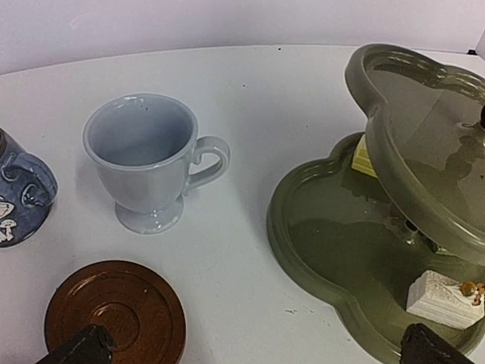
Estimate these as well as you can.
The sideways direction that takes the gripper away from the dark blue cup at pixel (6,187) is right.
From the camera's view, the pale blue cup at pixel (142,142) is located, with respect to the hand, on the left.
